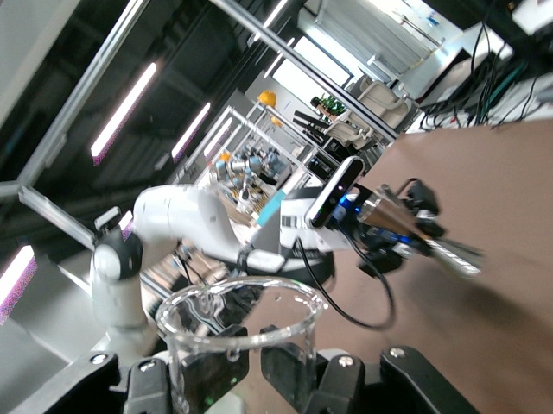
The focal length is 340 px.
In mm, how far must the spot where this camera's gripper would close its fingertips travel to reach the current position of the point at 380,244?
264

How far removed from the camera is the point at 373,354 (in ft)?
1.887

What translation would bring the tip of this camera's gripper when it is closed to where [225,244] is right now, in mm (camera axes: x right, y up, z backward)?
(-80, -2, -404)

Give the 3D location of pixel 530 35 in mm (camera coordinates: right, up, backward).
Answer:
(539, 370, -709)

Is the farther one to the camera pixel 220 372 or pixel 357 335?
pixel 357 335

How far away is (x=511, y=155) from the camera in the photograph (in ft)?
2.018

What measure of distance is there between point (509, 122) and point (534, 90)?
0.086 metres

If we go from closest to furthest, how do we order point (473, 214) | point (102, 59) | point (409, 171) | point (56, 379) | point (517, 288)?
point (56, 379) < point (517, 288) < point (473, 214) < point (409, 171) < point (102, 59)

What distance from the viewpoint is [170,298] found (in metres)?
0.121

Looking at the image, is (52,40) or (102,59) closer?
(102,59)

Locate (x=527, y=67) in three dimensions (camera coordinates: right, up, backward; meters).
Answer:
(0.570, 0.323, -0.759)

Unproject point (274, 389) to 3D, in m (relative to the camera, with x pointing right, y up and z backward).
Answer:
(-0.001, -0.052, -0.095)

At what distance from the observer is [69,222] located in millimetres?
1455

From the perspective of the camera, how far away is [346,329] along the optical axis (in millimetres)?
710

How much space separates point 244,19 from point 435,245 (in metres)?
1.250

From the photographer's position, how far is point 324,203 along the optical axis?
1.341 ft

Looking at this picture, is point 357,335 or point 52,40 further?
point 52,40

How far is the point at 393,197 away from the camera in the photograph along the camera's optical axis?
1.176ft

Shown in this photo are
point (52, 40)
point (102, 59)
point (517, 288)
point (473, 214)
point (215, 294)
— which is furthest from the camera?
point (52, 40)

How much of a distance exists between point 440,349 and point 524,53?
677 mm

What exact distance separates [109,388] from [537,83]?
3.048 ft

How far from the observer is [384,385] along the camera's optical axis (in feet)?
0.325

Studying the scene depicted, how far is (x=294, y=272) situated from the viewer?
52.6 centimetres

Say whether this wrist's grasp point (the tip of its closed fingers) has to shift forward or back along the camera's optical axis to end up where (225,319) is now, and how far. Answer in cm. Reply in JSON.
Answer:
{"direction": "back", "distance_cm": 3.0}

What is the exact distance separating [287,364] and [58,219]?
5.443 ft

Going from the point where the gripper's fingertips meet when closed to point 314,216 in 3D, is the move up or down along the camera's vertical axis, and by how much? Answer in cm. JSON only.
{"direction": "up", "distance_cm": 5.0}

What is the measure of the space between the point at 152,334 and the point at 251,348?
0.898 meters
